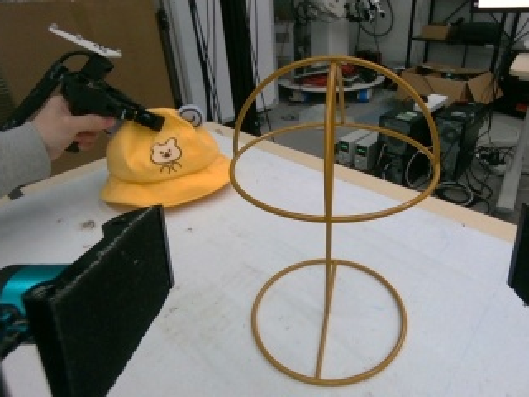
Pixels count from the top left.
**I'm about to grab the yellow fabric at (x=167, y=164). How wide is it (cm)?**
Approximately 17.5 centimetres.

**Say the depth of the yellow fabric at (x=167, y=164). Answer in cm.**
Approximately 53.2 centimetres.

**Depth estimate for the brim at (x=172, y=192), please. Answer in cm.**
Approximately 53.5 centimetres.

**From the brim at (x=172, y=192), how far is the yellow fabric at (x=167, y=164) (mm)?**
Approximately 42 millimetres.

